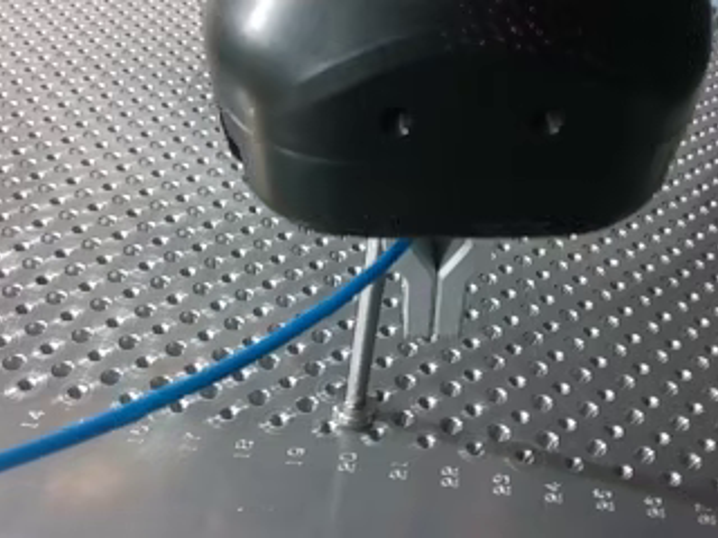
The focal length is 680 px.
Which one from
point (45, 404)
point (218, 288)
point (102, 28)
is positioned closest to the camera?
point (45, 404)

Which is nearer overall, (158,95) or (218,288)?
(218,288)

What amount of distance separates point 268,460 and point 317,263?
0.122m

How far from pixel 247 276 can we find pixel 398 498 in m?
0.138

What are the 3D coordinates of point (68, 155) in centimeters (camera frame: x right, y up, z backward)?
(-16.7, 6.5, -40.1)

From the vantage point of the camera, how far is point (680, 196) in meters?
0.442

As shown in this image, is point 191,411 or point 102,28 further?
point 102,28

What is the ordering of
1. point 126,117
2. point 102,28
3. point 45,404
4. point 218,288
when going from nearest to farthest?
point 45,404 → point 218,288 → point 126,117 → point 102,28

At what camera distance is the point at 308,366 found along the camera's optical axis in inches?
11.74

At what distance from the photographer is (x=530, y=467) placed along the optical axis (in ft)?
0.877

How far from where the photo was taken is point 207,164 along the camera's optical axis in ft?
1.345

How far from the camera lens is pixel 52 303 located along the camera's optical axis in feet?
1.030

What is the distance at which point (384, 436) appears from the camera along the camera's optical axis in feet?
0.893

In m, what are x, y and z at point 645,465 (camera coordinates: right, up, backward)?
(0.117, -0.080, -0.274)

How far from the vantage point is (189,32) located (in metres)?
0.555

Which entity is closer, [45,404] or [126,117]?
[45,404]

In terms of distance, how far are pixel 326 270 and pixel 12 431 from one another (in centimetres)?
15.6

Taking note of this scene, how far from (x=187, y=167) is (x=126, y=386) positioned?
0.549ft

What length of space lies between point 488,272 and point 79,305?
201mm

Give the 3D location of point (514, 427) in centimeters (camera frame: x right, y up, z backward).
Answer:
(6.5, -6.6, -28.2)

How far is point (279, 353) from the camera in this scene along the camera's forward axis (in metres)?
0.301

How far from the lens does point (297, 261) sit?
35.0 cm

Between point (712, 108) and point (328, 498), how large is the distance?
1.582ft
